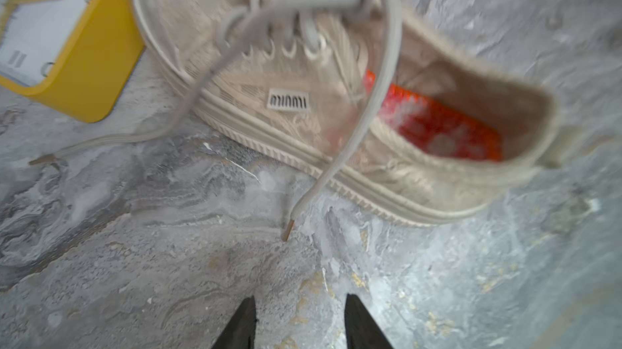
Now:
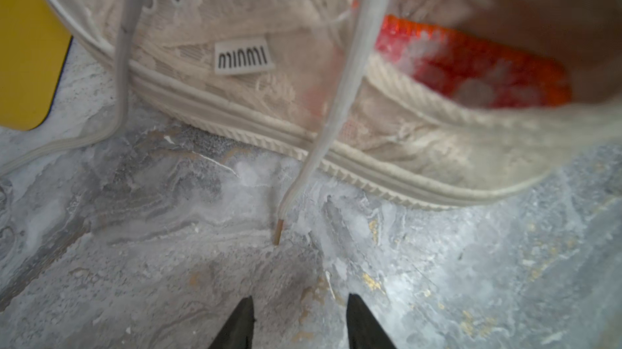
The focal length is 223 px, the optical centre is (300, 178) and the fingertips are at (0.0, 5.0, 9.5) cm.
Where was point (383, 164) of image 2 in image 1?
[375, 185]
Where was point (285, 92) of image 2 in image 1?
[314, 127]
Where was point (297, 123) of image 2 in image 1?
[319, 149]
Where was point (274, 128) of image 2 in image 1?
[300, 150]
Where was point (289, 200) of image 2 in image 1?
[299, 206]
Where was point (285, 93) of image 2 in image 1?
[313, 127]
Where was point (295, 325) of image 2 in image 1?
[293, 310]
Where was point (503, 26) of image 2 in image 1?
[464, 103]
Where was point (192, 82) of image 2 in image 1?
[246, 109]
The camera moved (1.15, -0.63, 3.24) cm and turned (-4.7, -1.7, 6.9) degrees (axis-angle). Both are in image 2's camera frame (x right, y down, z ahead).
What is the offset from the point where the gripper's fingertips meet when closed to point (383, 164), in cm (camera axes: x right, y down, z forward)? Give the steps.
Same point in image 1: (375, 185)
Lens distortion: small
Without the rotation = (375, 185) rotated by (4.7, 1.7, -6.9) degrees = (382, 157)
Disparity in y = 157 − 164 = -7 px, too small to triangulate
Depth by eye ≈ 8.0 cm
Right of the camera = (x − centre x) × depth / focal length = (383 − 300) × 8.0 / 223 = 3.0 cm
Down from the camera = (y − centre y) × depth / focal length = (164 − 178) × 8.0 / 223 = -0.5 cm
Offset = (right, down, depth) − fingertips = (3.0, -0.5, 8.0) − (0.0, 5.0, 9.5) = (3.0, -5.5, -1.5) cm
Between the fingers? no
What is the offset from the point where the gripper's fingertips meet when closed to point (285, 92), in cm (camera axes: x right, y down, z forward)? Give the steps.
Same point in image 1: (314, 127)
Lens distortion: small
Without the rotation = (314, 127) rotated by (4.7, 1.7, -6.9) degrees = (314, 105)
Disparity in x = 314 − 285 = 29 px
Pixels from centre = 314 − 300 = 14 px
Depth = (focal length × move right − pixels from centre × move ahead) / disparity = (223 × 1.15 − 14 × 3.24) / 29 = (256.45 − 45.36) / 29 = 211.09 / 29 = 7.3 cm
Right of the camera = (x − centre x) × depth / focal length = (285 − 300) × 7.3 / 223 = -0.5 cm
Down from the camera = (y − centre y) × depth / focal length = (92 − 178) × 7.3 / 223 = -2.8 cm
Offset = (right, down, depth) − fingertips = (-0.5, -2.8, 7.3) − (0.0, 5.0, 9.5) = (-0.5, -7.8, -2.2) cm
Between the fingers? no
